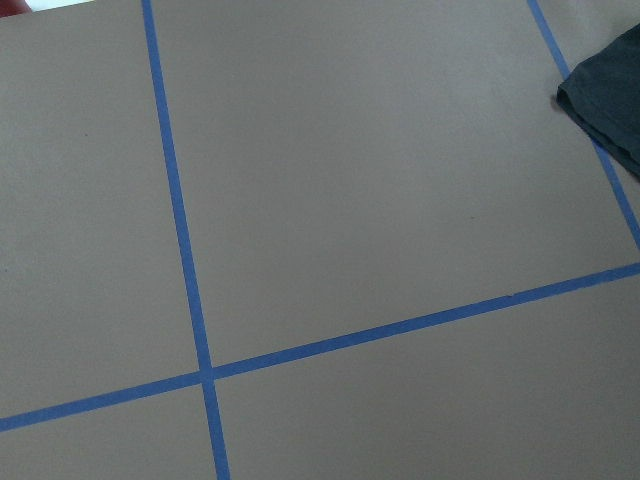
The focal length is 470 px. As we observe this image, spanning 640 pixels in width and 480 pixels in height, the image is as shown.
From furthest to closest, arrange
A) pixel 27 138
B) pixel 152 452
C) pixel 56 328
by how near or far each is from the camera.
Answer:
pixel 27 138 > pixel 56 328 > pixel 152 452

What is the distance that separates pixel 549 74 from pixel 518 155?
0.101 meters

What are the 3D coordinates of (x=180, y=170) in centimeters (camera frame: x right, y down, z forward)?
(-13.1, -6.8, 43.5)

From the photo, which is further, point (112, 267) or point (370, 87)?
point (370, 87)

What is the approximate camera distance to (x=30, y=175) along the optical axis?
432mm

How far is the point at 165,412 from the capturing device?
37.7 cm

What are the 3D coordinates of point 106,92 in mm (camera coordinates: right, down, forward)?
(-211, -148, 457)

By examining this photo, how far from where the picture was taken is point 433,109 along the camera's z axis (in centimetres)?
45.8

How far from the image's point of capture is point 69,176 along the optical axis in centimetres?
43.2

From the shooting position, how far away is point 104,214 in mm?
423

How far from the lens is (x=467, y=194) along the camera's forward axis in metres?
0.434

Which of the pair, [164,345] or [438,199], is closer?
[164,345]

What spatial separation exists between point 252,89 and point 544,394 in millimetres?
383

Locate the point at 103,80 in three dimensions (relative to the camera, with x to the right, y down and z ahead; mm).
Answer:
(-215, -161, 461)

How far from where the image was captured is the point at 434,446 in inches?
14.71

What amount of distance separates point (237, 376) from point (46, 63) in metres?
0.366

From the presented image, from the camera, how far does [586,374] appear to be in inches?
15.37

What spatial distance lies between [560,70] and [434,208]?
0.206 metres

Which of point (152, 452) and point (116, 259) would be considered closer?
point (152, 452)

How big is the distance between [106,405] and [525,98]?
47.6cm

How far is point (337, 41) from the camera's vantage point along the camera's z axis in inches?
18.81

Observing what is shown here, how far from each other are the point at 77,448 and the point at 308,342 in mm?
201

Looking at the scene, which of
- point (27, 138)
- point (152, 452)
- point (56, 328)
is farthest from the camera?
point (27, 138)
